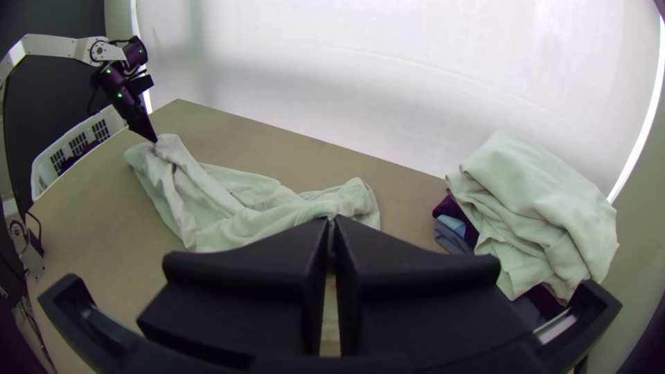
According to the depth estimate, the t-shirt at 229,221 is 286 millimetres from the camera.
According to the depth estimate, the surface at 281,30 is 499 millimetres from the camera.
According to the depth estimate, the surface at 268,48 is 537 millimetres from the camera.
